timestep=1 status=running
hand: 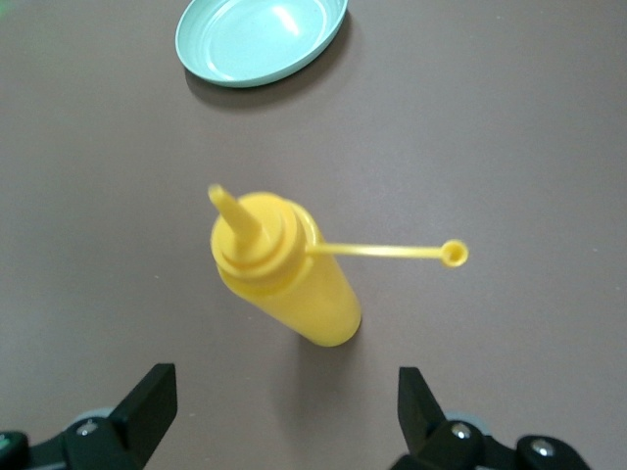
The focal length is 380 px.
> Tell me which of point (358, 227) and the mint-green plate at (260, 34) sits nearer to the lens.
Point (358, 227)
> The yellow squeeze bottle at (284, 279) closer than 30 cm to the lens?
Yes
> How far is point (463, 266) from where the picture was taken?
27.4 cm
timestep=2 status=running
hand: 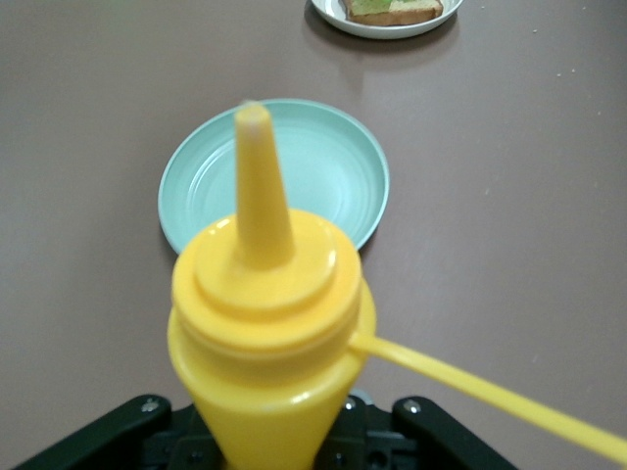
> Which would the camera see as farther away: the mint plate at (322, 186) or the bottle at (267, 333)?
The mint plate
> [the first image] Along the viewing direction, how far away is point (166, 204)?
36.5 cm
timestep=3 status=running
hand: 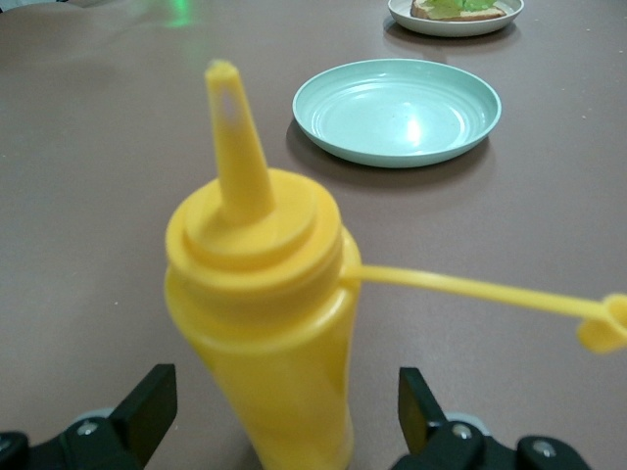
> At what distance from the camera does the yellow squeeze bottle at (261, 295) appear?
6.9 cm
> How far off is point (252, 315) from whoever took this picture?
7.1 cm
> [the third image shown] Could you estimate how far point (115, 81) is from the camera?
50.7 cm
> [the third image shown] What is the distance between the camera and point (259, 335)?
7.4 cm
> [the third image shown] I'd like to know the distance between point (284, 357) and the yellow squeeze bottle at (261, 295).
1.7 cm
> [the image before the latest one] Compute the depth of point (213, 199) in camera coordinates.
34.4 cm
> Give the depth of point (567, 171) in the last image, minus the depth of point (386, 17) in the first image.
-7.7 cm
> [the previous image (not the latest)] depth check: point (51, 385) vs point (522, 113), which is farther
Point (522, 113)
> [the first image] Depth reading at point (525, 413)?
23.0 cm
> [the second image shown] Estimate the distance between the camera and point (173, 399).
26.6 cm
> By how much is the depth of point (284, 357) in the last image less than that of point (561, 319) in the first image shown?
16.9 cm
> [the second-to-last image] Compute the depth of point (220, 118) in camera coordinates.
37.0 cm
